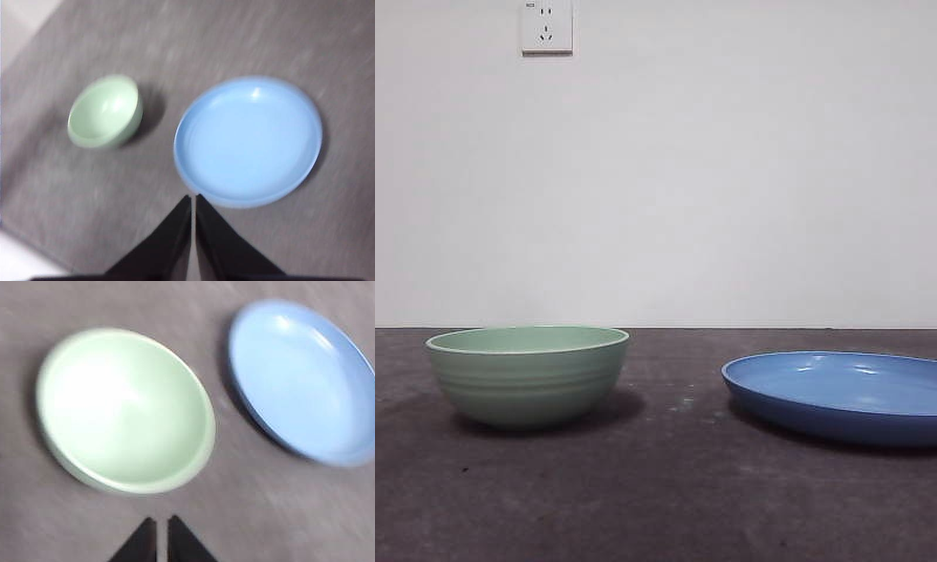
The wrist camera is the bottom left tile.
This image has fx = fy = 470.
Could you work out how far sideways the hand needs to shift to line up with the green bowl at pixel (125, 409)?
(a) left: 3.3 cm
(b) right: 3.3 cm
a
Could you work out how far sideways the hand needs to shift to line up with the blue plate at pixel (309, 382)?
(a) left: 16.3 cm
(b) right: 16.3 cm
b
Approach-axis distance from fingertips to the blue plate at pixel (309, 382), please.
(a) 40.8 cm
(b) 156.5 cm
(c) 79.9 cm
a
